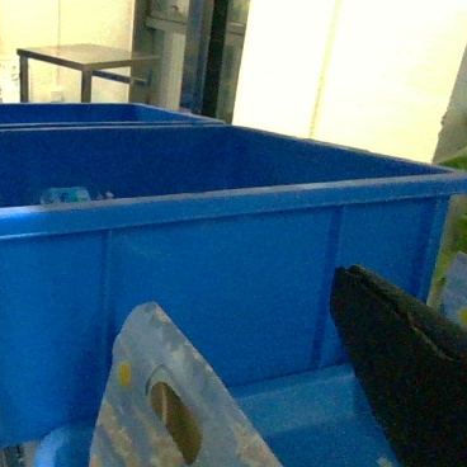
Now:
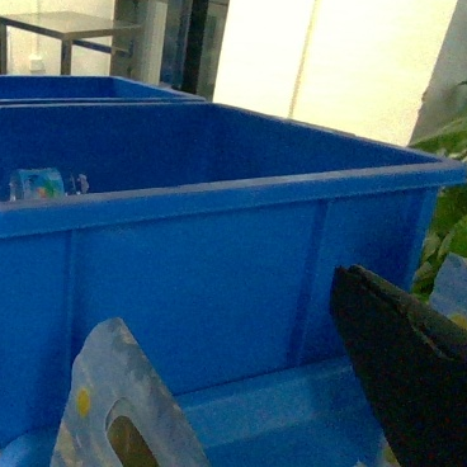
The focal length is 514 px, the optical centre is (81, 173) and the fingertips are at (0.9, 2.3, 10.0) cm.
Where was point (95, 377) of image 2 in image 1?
[135, 352]
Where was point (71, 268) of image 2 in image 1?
[107, 266]
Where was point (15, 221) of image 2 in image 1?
[59, 220]
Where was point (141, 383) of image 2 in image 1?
[176, 352]
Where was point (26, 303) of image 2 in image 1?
[65, 298]
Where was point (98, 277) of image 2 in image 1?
[130, 276]
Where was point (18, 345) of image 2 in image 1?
[57, 340]
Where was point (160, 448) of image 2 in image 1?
[195, 401]
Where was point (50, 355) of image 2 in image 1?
[86, 350]
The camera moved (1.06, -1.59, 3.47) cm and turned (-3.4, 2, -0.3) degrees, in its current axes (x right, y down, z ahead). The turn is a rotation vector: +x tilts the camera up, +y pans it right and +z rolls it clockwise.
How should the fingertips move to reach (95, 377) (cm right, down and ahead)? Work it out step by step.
In image 1: (135, 352)
Lens distortion: small
Corrected for the turn = (135, 352) rotated by (3.4, -2, 0.3) degrees = (115, 318)
Shift in y = 318 - 377 = -59 px
Pixels from centre = 318 - 173 = 145 px
Depth = (focal length * move down - pixels from centre * move ahead) / shift = (514 * (-1.59) - 145 * 3.47) / (-59) = (-817.26 - 503.15) / (-59) = -1320.41 / (-59) = 22.4 cm
Right of the camera = (x - centre x) * depth / focal length = (95 - 81) * 22.4 / 514 = 0.6 cm
Down from the camera = (y - centre y) * depth / focal length = (377 - 173) * 22.4 / 514 = 8.9 cm
Offset = (right, down, depth) - fingertips = (0.6, 8.9, 22.4) - (0.9, 2.3, 10.0) = (-0.3, 6.6, 12.4) cm
Between the fingers? no
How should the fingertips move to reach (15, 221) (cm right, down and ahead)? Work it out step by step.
In image 1: (59, 220)
Lens distortion: small
Corrected for the turn = (59, 220) rotated by (3.4, -2, 0.3) degrees = (41, 189)
Shift in y = 189 - 221 = -32 px
Pixels from centre = 189 - 173 = 16 px
Depth = (focal length * move down - pixels from centre * move ahead) / shift = (514 * (-1.59) - 16 * 3.47) / (-32) = (-817.26 - 55.52) / (-32) = -872.78 / (-32) = 27.3 cm
Right of the camera = (x - centre x) * depth / focal length = (15 - 81) * 27.3 / 514 = -3.5 cm
Down from the camera = (y - centre y) * depth / focal length = (221 - 173) * 27.3 / 514 = 2.5 cm
Offset = (right, down, depth) - fingertips = (-3.5, 2.5, 27.3) - (0.9, 2.3, 10.0) = (-4.4, 0.2, 17.3) cm
Between the fingers? no
